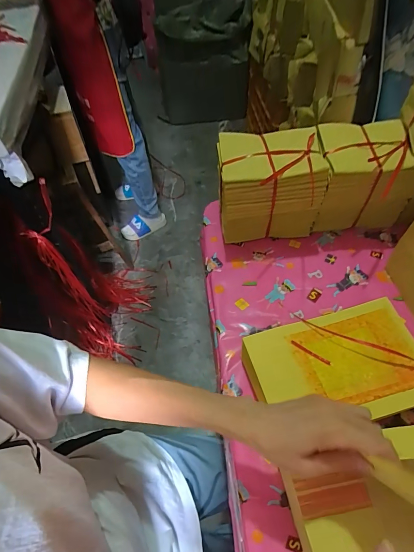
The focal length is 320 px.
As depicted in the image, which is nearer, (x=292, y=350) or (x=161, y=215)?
(x=292, y=350)

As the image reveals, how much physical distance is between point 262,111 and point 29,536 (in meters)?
2.019

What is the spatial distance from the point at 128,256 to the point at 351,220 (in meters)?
1.182

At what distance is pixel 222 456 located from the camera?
56.3 cm

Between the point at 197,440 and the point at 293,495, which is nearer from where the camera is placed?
the point at 293,495

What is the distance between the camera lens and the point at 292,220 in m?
0.597

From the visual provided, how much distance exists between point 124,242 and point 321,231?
1.260 metres

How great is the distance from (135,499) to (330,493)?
0.312 metres

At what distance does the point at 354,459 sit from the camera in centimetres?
25.3

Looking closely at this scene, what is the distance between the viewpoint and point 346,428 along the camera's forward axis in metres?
0.247

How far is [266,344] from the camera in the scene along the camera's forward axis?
43.7 cm

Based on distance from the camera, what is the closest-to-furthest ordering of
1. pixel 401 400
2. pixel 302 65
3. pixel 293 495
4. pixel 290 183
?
pixel 293 495
pixel 401 400
pixel 290 183
pixel 302 65

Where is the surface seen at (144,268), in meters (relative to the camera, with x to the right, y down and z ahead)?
(-0.295, -0.008, 1.592)

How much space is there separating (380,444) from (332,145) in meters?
0.503

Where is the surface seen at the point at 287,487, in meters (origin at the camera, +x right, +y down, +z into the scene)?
(0.091, 0.236, 0.309)

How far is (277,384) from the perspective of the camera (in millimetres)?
407

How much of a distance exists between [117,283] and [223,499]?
112.4cm

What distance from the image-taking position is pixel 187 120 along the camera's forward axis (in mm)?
2339

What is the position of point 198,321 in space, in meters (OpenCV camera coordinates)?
(-0.033, 0.211, 1.349)

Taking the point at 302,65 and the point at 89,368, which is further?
the point at 302,65

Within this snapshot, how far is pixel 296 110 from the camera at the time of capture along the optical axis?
148.1 centimetres

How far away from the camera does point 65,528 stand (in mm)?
236

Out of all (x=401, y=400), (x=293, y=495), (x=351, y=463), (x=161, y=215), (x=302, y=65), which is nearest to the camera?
(x=351, y=463)
